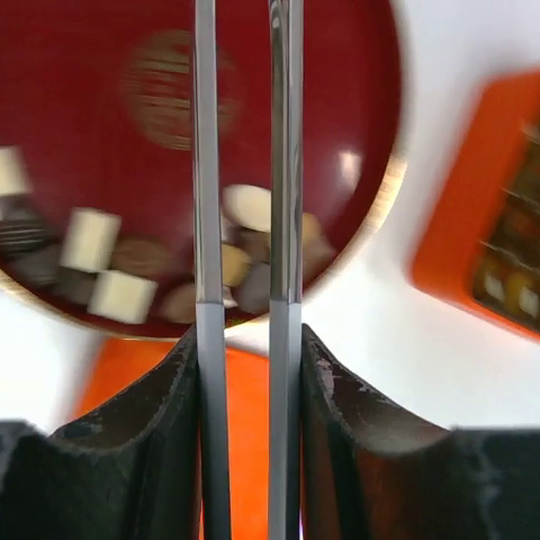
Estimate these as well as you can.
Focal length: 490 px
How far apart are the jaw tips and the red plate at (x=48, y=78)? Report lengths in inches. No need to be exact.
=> Approximately 8 inches.
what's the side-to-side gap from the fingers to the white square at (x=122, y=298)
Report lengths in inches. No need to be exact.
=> Left: 3 inches.
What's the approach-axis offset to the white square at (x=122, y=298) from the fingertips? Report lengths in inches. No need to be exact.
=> Approximately 4 inches.
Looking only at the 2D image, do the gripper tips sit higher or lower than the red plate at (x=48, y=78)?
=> Lower.
